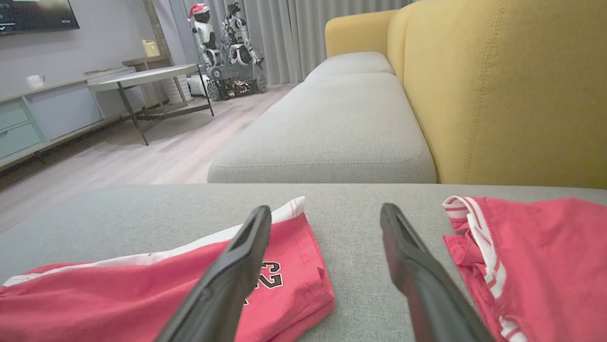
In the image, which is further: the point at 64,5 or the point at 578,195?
the point at 64,5

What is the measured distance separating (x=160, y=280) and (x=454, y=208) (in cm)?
30.6

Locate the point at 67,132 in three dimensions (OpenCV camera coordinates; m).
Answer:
(-1.752, -0.285, 2.105)

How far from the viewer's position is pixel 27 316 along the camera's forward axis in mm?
207

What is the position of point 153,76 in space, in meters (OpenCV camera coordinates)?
(-1.071, -0.672, 2.057)

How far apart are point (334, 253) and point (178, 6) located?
4240 millimetres

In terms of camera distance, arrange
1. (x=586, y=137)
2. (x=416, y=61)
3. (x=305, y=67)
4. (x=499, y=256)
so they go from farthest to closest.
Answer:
(x=305, y=67) > (x=416, y=61) > (x=586, y=137) > (x=499, y=256)

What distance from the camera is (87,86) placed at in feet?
6.729

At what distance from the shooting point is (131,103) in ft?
8.923

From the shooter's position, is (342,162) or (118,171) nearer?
(342,162)

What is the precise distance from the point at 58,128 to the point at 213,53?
197.6 centimetres

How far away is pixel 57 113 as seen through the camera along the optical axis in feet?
6.710

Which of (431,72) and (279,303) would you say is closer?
(279,303)

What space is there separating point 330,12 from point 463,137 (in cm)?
339.4

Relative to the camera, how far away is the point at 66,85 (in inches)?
82.61

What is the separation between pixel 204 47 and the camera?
11.353 feet

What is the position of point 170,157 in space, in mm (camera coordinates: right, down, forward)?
(-832, -80, 1772)

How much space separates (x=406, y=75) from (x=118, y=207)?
1193 mm

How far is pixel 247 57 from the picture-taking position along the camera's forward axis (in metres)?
3.343

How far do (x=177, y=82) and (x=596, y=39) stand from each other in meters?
3.439

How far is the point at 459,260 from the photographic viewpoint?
0.237 metres

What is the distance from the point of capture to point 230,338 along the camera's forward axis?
67 mm

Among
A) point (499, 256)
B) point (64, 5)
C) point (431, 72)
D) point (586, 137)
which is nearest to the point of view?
point (499, 256)
